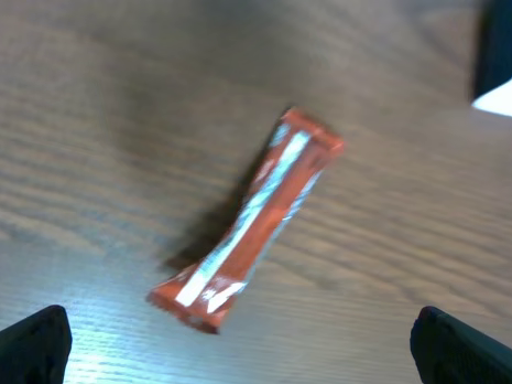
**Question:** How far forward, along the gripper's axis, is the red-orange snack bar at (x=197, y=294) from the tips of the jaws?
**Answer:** 10.6 centimeters.

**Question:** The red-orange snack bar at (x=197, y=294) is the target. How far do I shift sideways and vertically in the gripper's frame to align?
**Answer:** Left by 2.7 centimeters, then down by 8.1 centimeters.

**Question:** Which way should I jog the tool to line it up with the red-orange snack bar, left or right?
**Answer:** Left.

